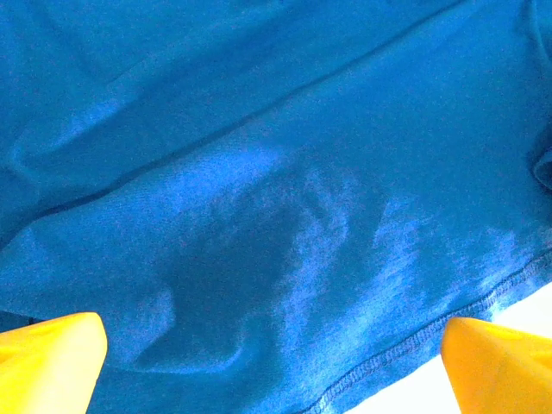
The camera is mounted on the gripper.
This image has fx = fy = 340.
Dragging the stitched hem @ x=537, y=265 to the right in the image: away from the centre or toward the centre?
away from the centre
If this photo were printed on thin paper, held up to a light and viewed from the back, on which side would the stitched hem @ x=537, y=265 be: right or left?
left
